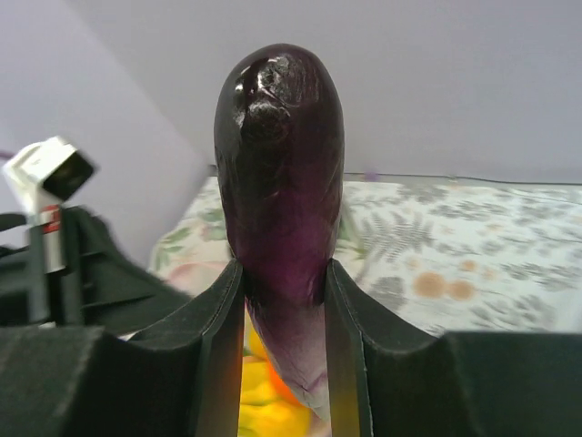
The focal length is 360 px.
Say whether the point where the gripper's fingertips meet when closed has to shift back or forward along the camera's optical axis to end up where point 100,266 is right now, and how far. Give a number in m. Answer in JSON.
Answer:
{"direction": "forward", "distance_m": 0.115}

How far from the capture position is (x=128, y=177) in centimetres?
79.8

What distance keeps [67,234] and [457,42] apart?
1.500 feet

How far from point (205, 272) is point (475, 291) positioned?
47.5 cm

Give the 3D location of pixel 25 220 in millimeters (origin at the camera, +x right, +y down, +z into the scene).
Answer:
(-196, -1, 261)

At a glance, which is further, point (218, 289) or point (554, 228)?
point (554, 228)

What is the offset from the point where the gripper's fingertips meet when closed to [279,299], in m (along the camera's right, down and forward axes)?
(-0.003, 0.010, -0.014)

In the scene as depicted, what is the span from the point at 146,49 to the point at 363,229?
0.542 meters

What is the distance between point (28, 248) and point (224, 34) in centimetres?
46.0

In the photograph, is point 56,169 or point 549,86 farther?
point 549,86

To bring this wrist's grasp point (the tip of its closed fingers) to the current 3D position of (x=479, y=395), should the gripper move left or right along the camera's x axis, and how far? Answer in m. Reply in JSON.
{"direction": "right", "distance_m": 0.019}

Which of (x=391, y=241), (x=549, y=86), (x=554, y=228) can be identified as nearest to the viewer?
(x=549, y=86)

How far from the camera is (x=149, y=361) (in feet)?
0.145

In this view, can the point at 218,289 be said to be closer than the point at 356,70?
Yes

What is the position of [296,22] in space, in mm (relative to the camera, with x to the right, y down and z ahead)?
(7, -282, 501)

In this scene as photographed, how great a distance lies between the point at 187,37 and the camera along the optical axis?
620 mm

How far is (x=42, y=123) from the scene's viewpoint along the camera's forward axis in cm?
66.0

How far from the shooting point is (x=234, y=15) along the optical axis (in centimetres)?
53.9

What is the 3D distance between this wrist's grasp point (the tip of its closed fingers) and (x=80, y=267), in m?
0.184

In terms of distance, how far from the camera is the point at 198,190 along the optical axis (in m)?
0.952

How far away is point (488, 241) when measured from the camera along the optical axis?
19.24 inches

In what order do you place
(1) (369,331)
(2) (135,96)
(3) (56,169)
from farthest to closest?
1. (2) (135,96)
2. (3) (56,169)
3. (1) (369,331)

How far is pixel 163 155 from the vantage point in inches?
33.89

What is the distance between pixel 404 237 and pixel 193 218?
1.649 ft

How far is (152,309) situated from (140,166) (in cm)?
63.5

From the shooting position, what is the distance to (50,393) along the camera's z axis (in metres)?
0.031

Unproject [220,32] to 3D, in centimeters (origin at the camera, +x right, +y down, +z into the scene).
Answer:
(-11.5, -30.8, 57.6)
